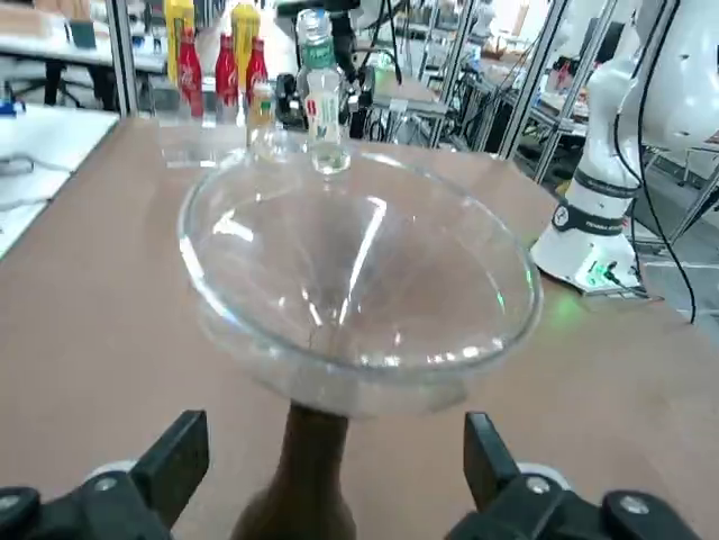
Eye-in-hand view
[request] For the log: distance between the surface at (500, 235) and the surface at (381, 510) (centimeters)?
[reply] About 34.2 centimetres
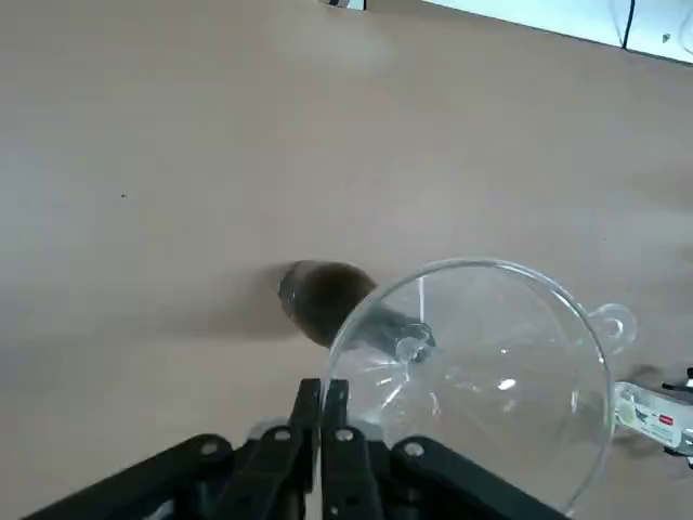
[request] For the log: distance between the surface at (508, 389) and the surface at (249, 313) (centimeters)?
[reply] About 37.4 centimetres
